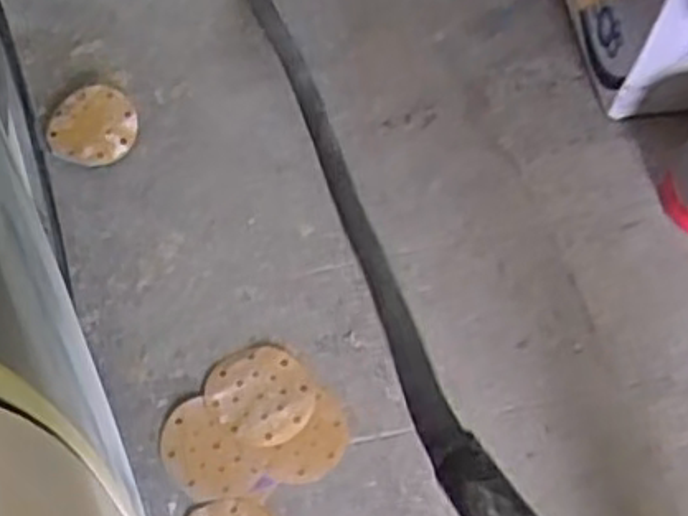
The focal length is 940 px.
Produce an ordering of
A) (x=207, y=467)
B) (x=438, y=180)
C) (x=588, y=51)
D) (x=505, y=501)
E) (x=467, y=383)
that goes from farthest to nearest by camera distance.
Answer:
(x=588, y=51) > (x=438, y=180) > (x=467, y=383) > (x=207, y=467) > (x=505, y=501)

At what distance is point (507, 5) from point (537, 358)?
670mm

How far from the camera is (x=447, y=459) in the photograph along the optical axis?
2.236 ft

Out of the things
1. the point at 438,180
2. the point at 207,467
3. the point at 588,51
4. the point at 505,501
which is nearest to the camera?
the point at 505,501

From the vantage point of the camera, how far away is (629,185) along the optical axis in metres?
1.574

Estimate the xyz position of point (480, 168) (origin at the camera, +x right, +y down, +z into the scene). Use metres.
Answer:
(0.200, -0.135, 1.563)

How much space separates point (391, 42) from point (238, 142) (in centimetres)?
34.6

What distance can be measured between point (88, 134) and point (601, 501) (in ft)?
3.032

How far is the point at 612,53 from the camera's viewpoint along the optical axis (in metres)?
1.618

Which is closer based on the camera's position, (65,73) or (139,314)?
(139,314)

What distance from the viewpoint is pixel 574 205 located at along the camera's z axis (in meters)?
1.543

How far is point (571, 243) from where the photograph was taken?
4.947ft

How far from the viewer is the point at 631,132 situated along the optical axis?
163.0cm

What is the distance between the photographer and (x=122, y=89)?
1551mm

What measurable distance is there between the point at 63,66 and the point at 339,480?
33.32 inches

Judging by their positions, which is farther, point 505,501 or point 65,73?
point 65,73

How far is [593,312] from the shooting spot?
4.755ft

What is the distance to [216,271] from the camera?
1419mm

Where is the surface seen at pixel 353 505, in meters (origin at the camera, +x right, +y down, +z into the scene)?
(0.009, 0.329, 1.251)

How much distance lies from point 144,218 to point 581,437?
0.702 metres

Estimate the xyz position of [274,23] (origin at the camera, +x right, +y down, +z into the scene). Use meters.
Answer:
(-0.133, -0.410, 1.710)

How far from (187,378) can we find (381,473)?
30.2 cm
